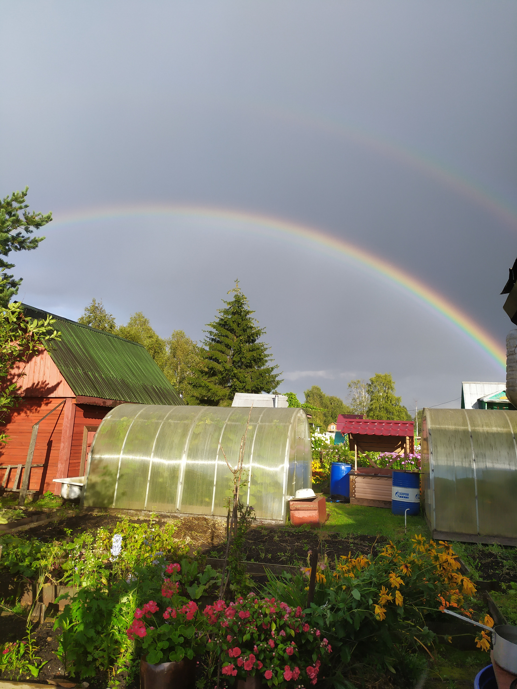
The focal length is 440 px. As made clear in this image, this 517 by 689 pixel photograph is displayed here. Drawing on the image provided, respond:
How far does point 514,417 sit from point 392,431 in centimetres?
632

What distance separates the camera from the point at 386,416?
61969 mm

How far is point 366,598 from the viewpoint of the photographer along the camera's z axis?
373cm

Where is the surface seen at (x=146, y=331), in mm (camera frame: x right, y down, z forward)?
(-11054, -1293, 43156)

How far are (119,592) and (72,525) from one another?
19.0 feet

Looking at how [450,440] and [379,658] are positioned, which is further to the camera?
[450,440]

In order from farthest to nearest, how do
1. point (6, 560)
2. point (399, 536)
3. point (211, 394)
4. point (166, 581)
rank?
point (211, 394), point (399, 536), point (6, 560), point (166, 581)

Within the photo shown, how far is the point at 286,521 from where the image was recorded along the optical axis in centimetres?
1081

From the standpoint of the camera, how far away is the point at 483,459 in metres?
9.95

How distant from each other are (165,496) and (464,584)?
8656 millimetres

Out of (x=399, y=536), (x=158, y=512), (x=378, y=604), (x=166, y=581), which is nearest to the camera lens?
(x=378, y=604)

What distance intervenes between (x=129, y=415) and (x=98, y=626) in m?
9.32

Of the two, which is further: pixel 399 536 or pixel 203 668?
pixel 399 536

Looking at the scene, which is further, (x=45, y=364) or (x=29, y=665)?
(x=45, y=364)

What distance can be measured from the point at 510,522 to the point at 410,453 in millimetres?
9445

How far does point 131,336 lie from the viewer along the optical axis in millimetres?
37438

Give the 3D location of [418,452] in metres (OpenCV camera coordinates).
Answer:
(6.98, 4.71, 19.08)

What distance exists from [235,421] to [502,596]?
7.47 m

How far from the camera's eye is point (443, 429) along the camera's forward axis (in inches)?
416

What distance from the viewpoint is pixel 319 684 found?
355cm

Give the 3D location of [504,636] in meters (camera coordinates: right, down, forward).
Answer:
(1.72, 2.05, 3.05)

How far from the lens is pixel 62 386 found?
1396 centimetres

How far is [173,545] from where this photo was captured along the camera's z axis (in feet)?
20.3
